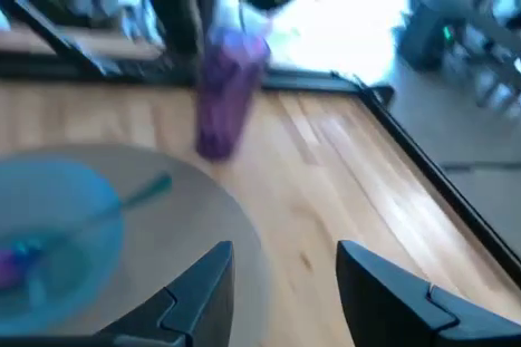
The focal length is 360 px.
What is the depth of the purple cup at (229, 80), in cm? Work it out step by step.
Actual span ≈ 17.3 cm
Edges: (211, 160), (241, 28)
Span in the image = √((241 - 211)² + (160 - 28)²) = 135 px
Distance = focal length × actual span / span in the image = 360 × 17.3 / 135 = 46.1 cm
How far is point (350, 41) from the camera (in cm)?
339.6
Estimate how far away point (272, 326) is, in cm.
35.4
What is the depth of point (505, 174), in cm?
232.5
